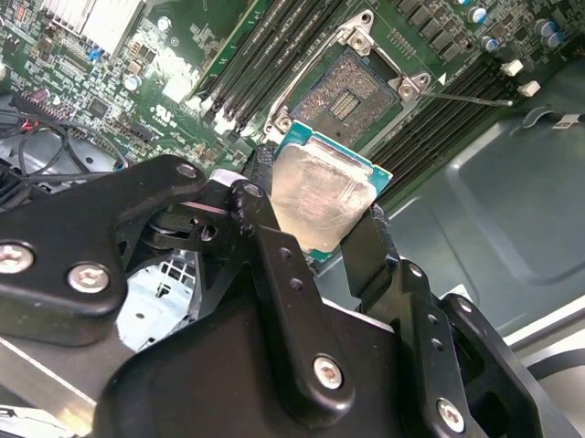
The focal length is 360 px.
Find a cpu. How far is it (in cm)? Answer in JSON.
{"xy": [320, 193], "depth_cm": 14.2}
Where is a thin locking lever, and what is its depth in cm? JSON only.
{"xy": [466, 97], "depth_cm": 24.2}
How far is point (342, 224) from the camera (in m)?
0.150
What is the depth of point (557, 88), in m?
0.231
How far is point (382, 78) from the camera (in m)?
0.238
